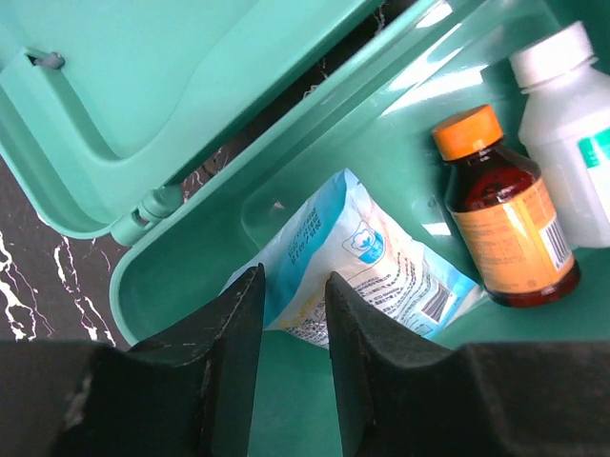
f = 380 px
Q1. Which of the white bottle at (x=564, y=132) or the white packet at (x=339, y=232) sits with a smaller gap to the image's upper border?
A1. the white bottle

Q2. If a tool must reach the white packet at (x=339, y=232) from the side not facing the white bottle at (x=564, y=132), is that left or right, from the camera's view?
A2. left

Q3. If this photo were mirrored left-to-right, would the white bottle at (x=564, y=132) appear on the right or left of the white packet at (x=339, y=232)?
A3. left

